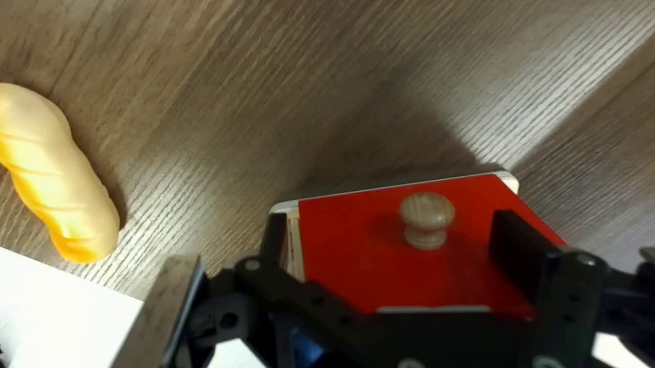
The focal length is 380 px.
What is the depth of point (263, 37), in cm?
17.2
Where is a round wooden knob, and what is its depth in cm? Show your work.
Location: (426, 217)
Edge pixels: (427, 192), (427, 250)
Size in the image = 250 - 192 = 58 px
True size ≈ 2.5 cm
Depth = focal length × true size / size in the image = 380 × 2.5 / 58 = 16.4 cm
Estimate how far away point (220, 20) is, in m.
0.167
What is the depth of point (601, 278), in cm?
10.7
